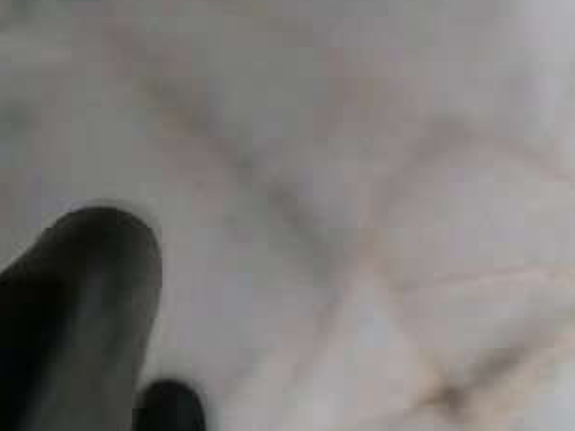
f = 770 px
* **camera-to-point at x=136, y=373 distance:** 96 millimeters.
* **the point at x=394, y=251 range from camera:** 653 millimeters.
* **depth reading for the point at x=506, y=185:** 657 millimeters.
